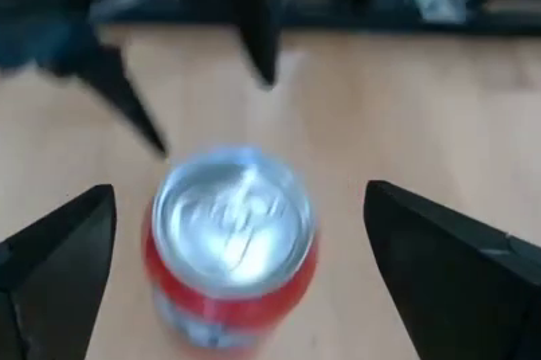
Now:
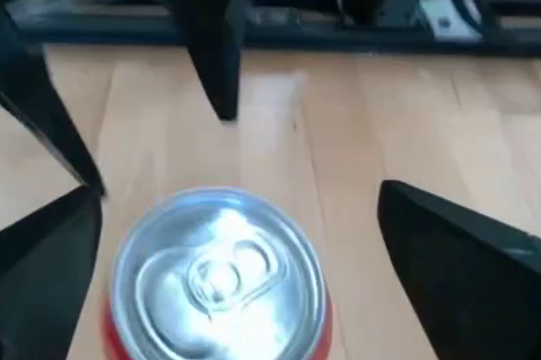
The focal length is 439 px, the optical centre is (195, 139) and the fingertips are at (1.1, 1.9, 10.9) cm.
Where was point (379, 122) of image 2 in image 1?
[369, 96]
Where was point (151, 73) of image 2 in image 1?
[165, 49]
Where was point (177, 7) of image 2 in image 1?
out of view
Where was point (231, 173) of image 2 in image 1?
[240, 137]
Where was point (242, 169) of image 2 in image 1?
[249, 134]
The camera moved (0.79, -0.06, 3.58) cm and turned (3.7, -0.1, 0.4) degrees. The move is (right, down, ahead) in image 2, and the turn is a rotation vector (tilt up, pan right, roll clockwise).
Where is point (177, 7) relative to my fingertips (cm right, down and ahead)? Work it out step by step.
Match in image 1: out of view, so can't triangulate
Depth by eye ≈ 22.4 cm
Right of the camera = (x − centre x) × depth / focal length = (177 − 195) × 22.4 / 439 = -0.9 cm
Down from the camera = (y − centre y) × depth / focal length = (7 − 139) × 22.4 / 439 = -6.7 cm
From the fingertips = (right, down, depth) − fingertips = (-0.9, -6.7, 22.4) − (1.1, 1.9, 10.9) = (-2.0, -8.6, 11.5) cm
Would closing now pinch that exact spot? no
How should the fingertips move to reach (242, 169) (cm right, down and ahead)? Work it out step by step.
Match in image 1: (249, 134)
Lens distortion: small
With the camera's turn undone = (249, 134) rotated by (-3.7, 0.1, -0.4) degrees = (250, 162)
Disparity in x = 250 − 242 = 8 px, too small to triangulate
Depth by eye ≈ 27.7 cm
Right of the camera = (x − centre x) × depth / focal length = (242 − 195) × 27.7 / 439 = 3.0 cm
Down from the camera = (y − centre y) × depth / focal length = (169 − 139) × 27.7 / 439 = 1.9 cm
From the fingertips = (right, down, depth) − fingertips = (3.0, 1.9, 27.7) − (1.1, 1.9, 10.9) = (1.9, 0.0, 16.8) cm
Would closing now pinch that exact spot? no
